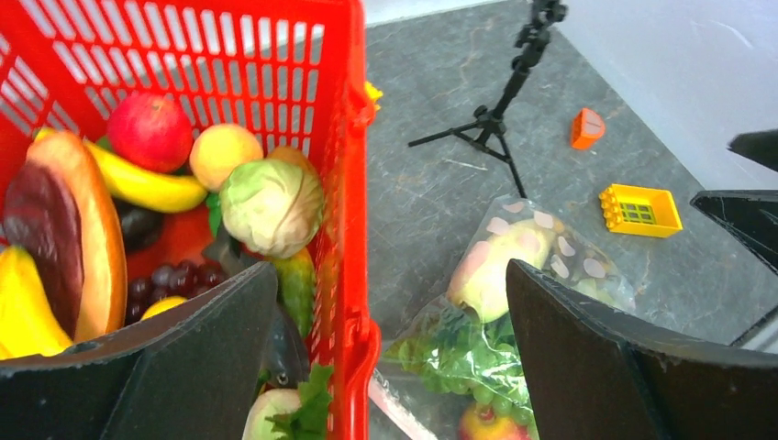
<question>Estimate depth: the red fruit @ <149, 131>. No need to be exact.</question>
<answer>The camera is 38 cm from the red fruit @ <149, 131>.</answer>
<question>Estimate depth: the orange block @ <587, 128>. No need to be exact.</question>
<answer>The camera is 62 cm from the orange block @ <587, 128>.</answer>
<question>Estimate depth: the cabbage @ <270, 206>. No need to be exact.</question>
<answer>The camera is 35 cm from the cabbage @ <270, 206>.</answer>
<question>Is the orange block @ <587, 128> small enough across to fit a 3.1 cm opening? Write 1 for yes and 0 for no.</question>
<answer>0</answer>
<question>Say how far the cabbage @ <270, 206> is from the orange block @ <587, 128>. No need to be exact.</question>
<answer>Around 52 cm, point to point.</answer>
